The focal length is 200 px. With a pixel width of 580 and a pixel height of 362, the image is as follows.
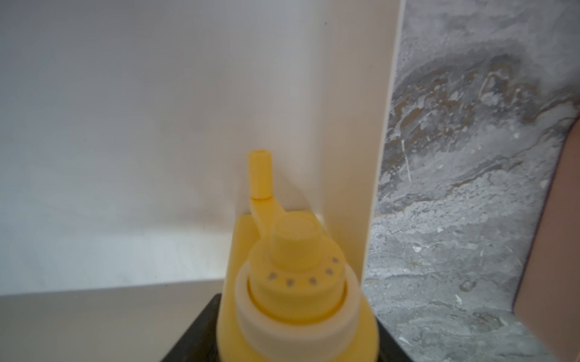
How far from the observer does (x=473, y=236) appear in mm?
145

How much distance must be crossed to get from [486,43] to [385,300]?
16.1cm

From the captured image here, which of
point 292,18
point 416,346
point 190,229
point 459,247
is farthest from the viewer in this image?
point 416,346

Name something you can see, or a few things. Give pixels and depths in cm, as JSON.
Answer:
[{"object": "cream box", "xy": [156, 125], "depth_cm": 9.7}]

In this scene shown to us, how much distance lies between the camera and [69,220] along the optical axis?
0.107m

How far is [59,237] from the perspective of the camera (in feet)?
0.360

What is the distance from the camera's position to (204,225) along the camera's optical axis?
0.117m

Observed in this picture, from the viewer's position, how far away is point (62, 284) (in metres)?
0.119

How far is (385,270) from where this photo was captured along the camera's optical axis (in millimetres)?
146

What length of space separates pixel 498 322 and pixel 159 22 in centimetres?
31.6

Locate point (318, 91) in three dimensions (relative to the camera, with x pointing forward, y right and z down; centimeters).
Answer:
(10.0, 1.7, -4.4)

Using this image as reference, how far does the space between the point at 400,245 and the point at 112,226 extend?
177 millimetres

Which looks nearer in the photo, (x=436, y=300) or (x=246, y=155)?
(x=246, y=155)

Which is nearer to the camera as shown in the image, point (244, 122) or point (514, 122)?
point (244, 122)

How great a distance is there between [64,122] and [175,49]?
0.060 m

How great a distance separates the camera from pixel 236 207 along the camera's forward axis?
0.115 meters

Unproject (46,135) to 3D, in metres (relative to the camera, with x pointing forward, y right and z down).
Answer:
(0.093, -0.110, -0.022)

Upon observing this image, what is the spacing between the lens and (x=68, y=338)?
0.116m
